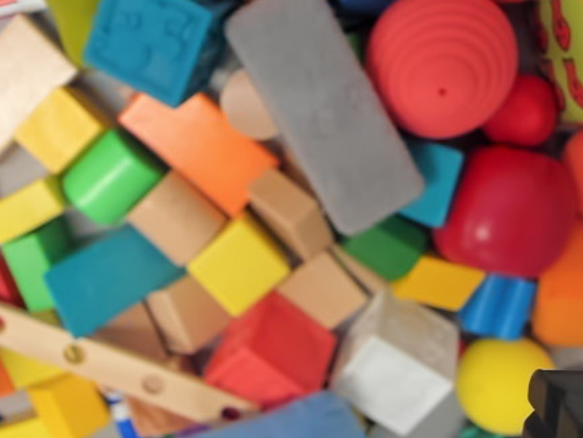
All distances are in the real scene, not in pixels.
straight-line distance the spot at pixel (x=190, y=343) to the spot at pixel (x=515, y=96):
0.248 m
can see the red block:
True
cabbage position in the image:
Cabbage not visible
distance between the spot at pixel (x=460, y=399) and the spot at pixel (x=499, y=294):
0.074 m
